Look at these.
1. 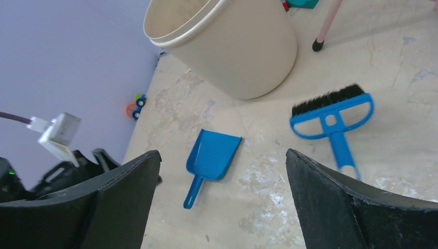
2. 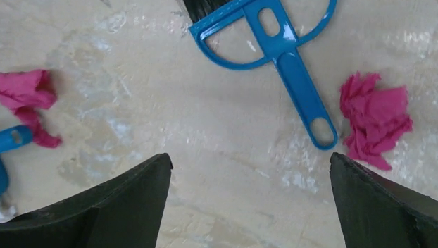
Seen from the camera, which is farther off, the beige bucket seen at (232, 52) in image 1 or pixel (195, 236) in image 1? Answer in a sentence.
The farther one is pixel (195, 236) in image 1.

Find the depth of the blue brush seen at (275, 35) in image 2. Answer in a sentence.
The camera is 213 millimeters from the blue brush seen at (275, 35) in image 2.

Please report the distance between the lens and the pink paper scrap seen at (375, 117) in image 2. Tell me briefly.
About 178 millimeters.

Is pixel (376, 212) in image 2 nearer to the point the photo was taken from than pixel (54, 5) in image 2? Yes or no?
Yes

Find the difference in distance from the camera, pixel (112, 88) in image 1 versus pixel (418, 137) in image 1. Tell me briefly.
About 502 millimeters.

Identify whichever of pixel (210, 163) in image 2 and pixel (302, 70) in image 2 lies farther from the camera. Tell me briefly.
Looks like pixel (210, 163) in image 2.

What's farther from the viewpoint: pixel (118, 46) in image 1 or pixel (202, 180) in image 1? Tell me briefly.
pixel (118, 46) in image 1

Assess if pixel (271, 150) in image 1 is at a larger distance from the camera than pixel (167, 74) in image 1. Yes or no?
No

